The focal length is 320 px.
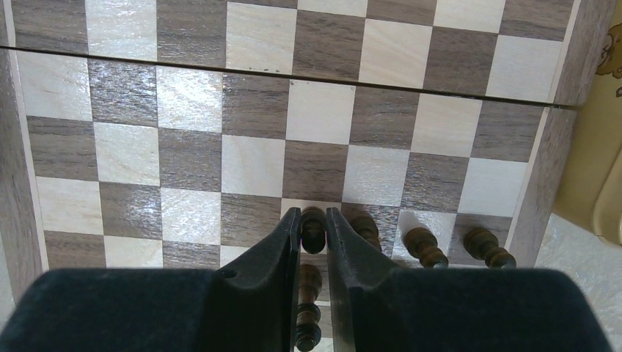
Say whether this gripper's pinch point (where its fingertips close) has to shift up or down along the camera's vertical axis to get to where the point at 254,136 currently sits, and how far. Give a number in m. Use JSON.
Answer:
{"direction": "up", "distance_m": 0.037}

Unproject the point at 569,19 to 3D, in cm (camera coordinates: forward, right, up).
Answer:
(14.2, 11.4, 7.3)

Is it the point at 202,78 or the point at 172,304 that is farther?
the point at 202,78

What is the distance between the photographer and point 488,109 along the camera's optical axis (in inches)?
5.99

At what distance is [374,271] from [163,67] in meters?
0.131

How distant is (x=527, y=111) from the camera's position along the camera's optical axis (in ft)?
0.501

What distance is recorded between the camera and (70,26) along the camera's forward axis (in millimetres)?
139

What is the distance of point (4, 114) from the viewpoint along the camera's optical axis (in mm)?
148

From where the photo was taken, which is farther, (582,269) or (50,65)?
(582,269)

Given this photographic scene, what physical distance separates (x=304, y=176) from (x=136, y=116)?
0.279 feet

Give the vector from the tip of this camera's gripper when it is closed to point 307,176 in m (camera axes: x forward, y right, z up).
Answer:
(0.010, -0.003, 0.018)

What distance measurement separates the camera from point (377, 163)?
0.519ft

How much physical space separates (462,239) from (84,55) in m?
0.205

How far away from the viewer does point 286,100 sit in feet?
0.490

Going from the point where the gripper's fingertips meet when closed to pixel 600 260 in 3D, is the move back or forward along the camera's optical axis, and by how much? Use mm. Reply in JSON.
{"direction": "forward", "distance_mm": 56}

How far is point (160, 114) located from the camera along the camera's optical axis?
0.150 metres

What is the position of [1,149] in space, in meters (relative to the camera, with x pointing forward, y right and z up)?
(0.152, -0.153, 0.015)

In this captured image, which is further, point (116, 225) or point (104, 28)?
point (116, 225)

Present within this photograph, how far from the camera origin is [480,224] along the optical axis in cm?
16.9

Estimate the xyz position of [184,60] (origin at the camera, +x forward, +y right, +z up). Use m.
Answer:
(0.143, -0.060, 0.055)

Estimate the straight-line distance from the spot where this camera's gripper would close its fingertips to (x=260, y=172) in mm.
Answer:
34

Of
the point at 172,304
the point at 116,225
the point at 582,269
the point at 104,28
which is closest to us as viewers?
the point at 172,304

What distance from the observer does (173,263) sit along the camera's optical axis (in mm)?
171

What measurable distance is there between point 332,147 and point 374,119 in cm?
2.4

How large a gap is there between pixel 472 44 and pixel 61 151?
201mm

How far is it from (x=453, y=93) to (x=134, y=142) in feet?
0.507

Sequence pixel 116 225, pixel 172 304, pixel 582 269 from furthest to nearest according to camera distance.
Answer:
pixel 582 269
pixel 116 225
pixel 172 304
